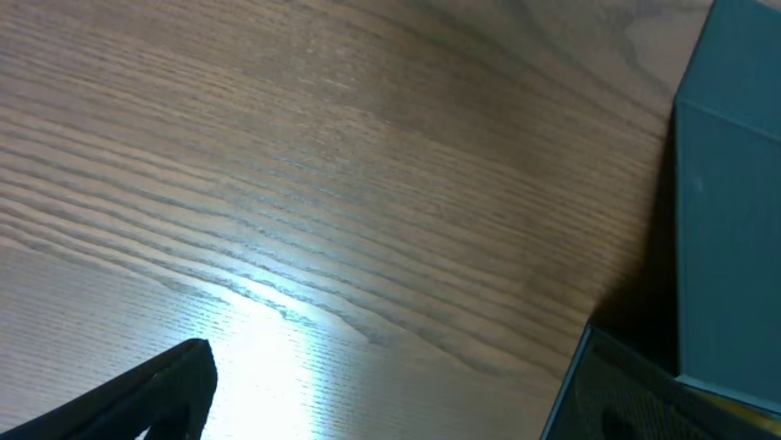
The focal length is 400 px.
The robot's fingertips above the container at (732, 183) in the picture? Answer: no
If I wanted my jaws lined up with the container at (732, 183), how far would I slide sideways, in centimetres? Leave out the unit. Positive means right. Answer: 22.3
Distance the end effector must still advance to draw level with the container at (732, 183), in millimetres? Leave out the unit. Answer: 172
